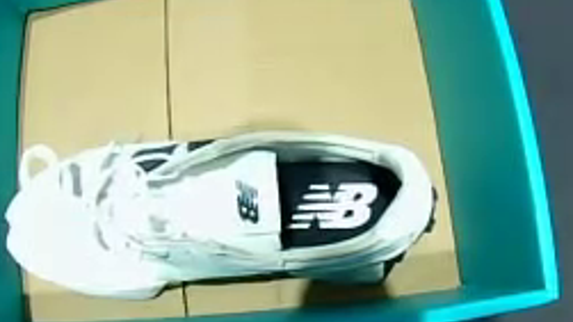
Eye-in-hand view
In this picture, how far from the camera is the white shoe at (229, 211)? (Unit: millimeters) about 257 mm
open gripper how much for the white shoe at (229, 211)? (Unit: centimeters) about 7.8 cm
